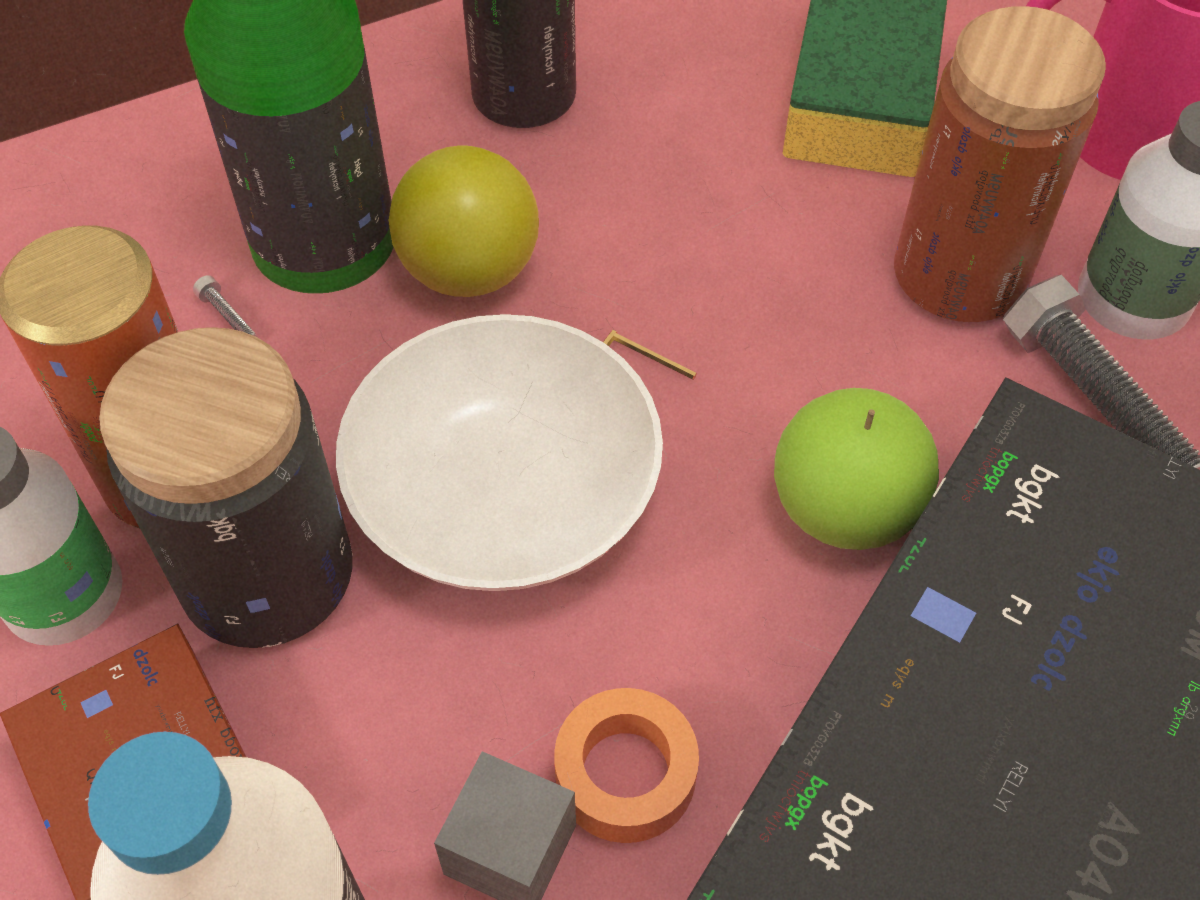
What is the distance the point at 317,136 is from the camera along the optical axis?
1.924 ft

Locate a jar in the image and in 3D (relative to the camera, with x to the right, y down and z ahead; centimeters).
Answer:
[228,484], at (-12.1, 1.1, 47.0)

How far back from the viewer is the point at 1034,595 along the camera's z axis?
1.709 ft

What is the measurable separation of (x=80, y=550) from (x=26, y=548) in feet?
0.091

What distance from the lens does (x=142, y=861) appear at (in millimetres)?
327

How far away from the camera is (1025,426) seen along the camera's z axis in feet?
1.840

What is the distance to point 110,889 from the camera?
360mm

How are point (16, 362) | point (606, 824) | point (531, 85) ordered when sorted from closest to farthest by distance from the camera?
point (606, 824), point (16, 362), point (531, 85)

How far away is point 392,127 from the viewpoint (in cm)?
72.3

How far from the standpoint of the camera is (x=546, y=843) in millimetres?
488

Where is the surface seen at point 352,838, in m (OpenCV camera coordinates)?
(-0.090, 0.142, 0.526)

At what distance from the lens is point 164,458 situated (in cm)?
46.9

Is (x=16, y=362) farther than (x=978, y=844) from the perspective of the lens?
Yes

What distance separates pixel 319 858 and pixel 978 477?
292 mm

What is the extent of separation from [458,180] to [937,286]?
215 millimetres

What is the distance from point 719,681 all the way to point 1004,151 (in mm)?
234

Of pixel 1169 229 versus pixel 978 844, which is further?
pixel 1169 229

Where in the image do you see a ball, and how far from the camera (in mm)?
(463,221), 611 mm

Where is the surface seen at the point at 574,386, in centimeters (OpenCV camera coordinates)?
(-1.1, -2.7, 61.8)
